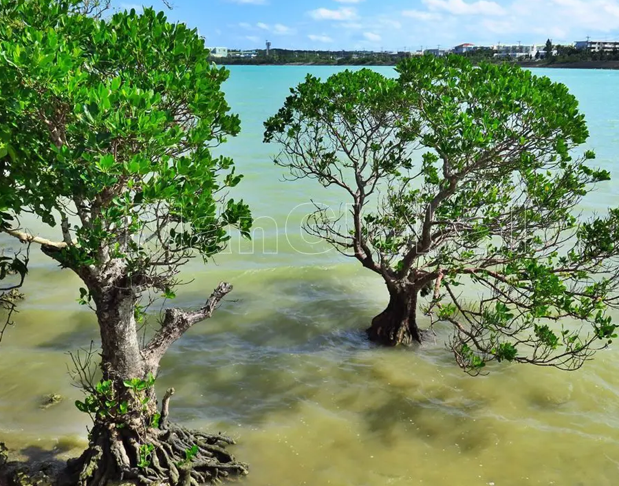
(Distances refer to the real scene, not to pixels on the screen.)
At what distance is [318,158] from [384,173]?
141 centimetres

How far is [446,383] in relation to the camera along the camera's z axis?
29.7ft

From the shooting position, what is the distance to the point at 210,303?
6.56m

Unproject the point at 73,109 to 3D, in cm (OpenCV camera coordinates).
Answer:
(-175, -99, 413)

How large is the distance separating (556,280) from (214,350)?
6.07 meters

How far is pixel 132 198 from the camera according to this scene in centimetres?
461

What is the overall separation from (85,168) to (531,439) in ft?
22.2

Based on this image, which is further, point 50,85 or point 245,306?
point 245,306

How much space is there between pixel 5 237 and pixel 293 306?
9225 mm

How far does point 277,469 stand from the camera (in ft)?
22.8

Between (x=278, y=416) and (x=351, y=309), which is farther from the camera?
(x=351, y=309)

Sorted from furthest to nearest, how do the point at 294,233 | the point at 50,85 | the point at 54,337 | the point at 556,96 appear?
1. the point at 294,233
2. the point at 54,337
3. the point at 556,96
4. the point at 50,85

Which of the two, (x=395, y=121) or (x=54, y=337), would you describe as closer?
(x=395, y=121)

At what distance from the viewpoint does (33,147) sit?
426cm

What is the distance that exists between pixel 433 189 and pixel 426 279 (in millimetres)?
2169

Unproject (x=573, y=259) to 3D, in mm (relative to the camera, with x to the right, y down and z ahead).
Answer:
(3844, 235, 7982)

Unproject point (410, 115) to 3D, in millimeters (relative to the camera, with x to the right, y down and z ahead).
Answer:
(1568, -1975, 8545)

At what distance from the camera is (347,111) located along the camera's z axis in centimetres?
863

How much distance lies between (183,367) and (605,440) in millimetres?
6557

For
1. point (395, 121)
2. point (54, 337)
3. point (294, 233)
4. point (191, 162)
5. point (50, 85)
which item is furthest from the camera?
point (294, 233)

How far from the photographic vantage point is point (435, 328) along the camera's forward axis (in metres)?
11.0

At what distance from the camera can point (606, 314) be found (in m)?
11.4

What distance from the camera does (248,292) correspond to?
1302cm
